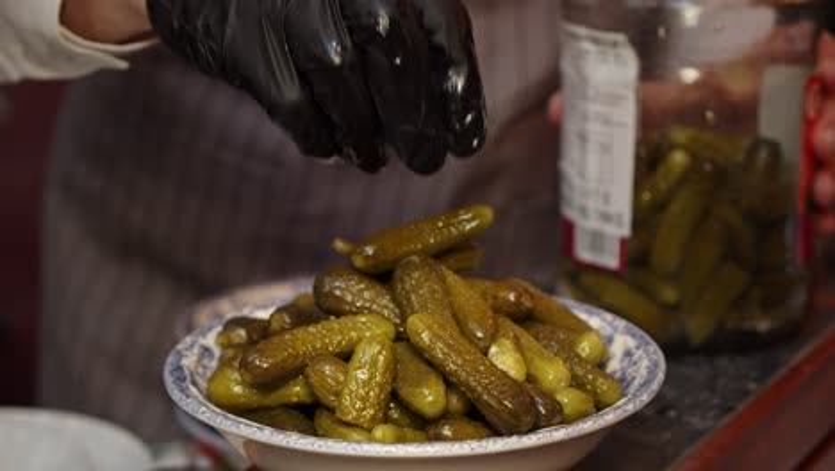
please estimate depth for the single green gherkin at column 416, row 238
Report lengths in inches.
33.6 in
Tell me which of the spot at column 812, row 371 and the pile of pickle at column 414, row 348 is more distant from the lens.
the spot at column 812, row 371
What distance is there between the blue patterned plate rim at column 493, row 445 and the red and white label at column 598, row 143? Report lengths in inches.
10.5 in
What distance separates the red and white label at column 598, row 143 from the camera? Report lengths in inches.
38.6 in
